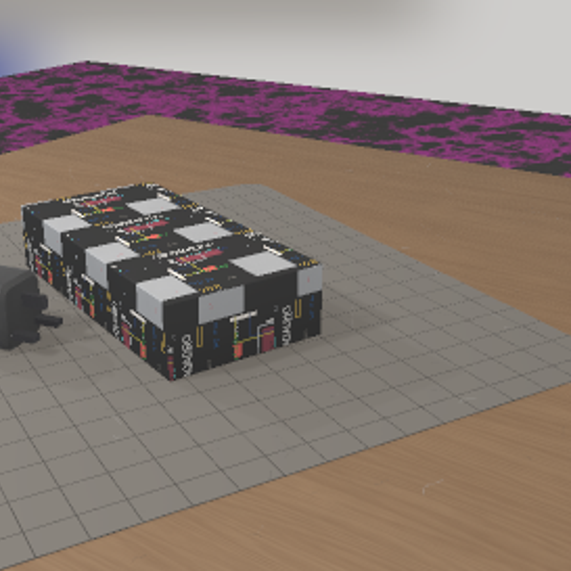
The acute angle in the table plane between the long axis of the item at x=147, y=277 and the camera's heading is 36°.
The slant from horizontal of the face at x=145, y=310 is 90°.
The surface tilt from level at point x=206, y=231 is 0°.
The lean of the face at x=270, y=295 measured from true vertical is 0°.
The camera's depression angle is 23°.
